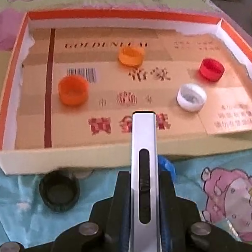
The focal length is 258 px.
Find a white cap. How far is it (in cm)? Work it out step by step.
Location: (192, 97)
Opposite edges: (178, 91), (204, 104)
Span in pixels = √((204 − 178)² + (104 − 91)²) = 29 px
Actual span ≈ 3.1 cm
Depth = focal length × actual span ÷ span in pixels = 258 × 3.1 ÷ 29 = 27.6 cm
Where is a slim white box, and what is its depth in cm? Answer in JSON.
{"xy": [144, 175], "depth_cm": 11.1}
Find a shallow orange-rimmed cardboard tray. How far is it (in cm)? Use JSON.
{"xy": [107, 153], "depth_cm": 18.4}
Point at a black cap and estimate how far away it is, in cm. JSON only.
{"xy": [59, 190], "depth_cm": 17.4}
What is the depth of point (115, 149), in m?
0.184
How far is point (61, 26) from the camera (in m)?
0.332
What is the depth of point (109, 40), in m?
0.335
